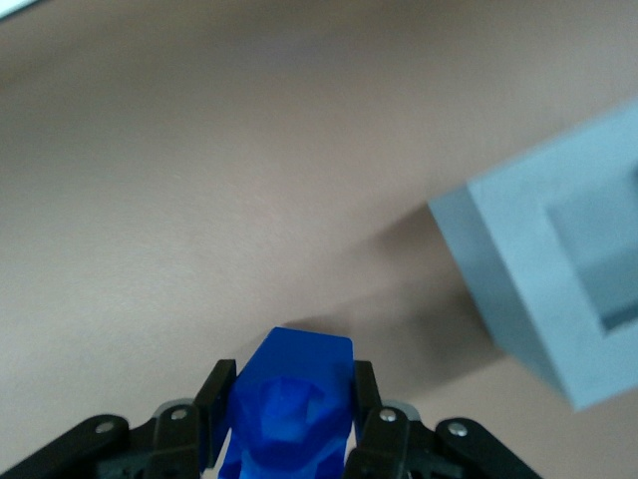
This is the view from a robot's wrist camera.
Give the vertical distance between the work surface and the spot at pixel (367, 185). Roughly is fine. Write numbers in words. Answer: zero millimetres
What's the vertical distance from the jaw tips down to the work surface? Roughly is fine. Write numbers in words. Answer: sixty-nine millimetres
